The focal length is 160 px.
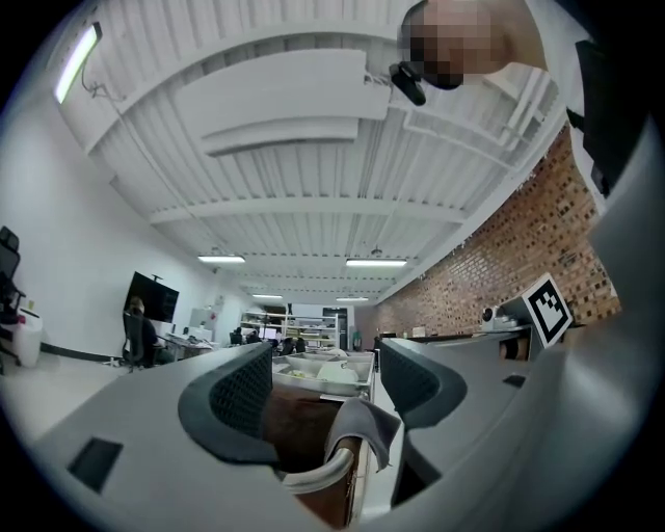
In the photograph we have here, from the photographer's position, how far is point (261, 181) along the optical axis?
70.55 inches

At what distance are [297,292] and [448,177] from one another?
442.9 cm

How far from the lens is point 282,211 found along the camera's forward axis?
2038 millimetres

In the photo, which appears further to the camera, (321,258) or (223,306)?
(223,306)

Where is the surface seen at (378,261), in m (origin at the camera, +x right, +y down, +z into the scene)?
(0.884, -0.024, 2.778)

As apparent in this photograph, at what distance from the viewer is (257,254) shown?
3575 millimetres

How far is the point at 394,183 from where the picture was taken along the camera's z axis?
1.793 m

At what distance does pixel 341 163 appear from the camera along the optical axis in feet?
5.220

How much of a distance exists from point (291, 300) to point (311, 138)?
4.273 meters

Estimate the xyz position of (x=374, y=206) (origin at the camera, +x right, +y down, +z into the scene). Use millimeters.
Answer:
(608, -778, 2037)

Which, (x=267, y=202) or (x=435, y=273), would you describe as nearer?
(x=267, y=202)

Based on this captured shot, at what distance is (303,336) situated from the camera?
13.724ft

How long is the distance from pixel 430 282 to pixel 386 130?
301.7 cm

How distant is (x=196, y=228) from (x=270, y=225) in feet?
5.423

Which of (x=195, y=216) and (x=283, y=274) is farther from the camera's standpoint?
(x=283, y=274)

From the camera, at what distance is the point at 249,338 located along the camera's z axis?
156.16 inches

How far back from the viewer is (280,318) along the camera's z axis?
425.7cm
